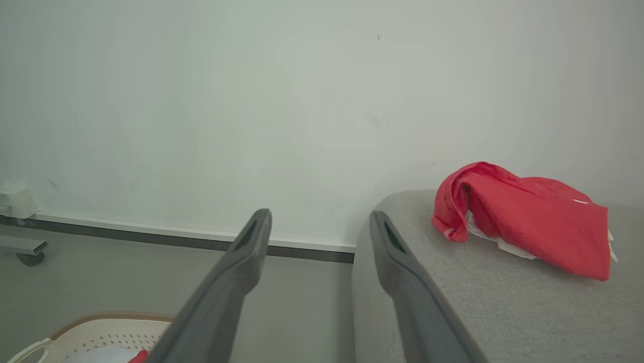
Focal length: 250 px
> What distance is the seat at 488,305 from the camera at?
245 mm
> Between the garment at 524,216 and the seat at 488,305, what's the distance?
112 mm
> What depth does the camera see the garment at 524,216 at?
280 mm
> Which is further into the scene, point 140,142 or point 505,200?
Point 140,142
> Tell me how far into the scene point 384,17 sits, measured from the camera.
491 mm
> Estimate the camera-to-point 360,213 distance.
688 mm
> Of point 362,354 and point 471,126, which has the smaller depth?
Point 362,354
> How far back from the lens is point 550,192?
329 mm
